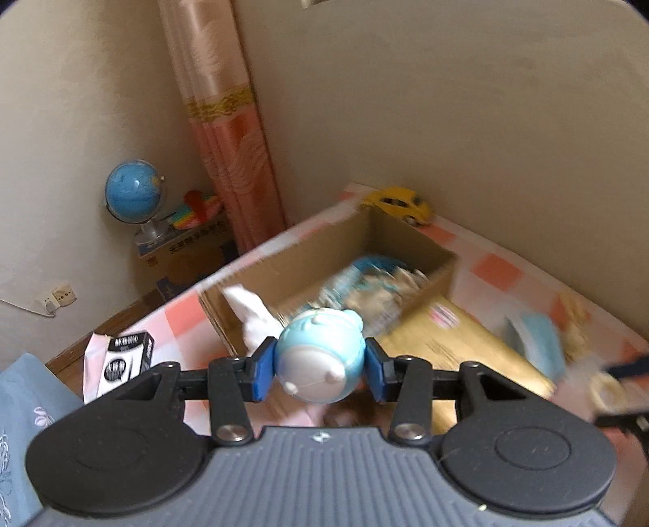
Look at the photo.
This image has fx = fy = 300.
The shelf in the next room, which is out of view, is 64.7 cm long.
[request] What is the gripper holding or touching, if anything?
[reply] It is holding a rounded light blue and white object that looks like a toy or figurine.
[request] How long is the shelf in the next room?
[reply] 64.7 cm
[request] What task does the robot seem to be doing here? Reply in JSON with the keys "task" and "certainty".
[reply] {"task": "moving a small object into or out of an open box on a table", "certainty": "medium"}
[request] Is the open cardboard box @ [409, 243] nearer to the camera than the spot at [329, 62], or the other way round?
[reply] open cardboard box @ [409, 243]
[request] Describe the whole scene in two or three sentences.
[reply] A table with a pink and white checked cloth stands in the corner of a room with plain walls and a pink curtain. On it are an open cardboard box with items inside, a yellow toy car, a gold-coloured packet and other small things. A blue globe stands in the background to the left, and a dark gripper reaches in from the bottom of the view.
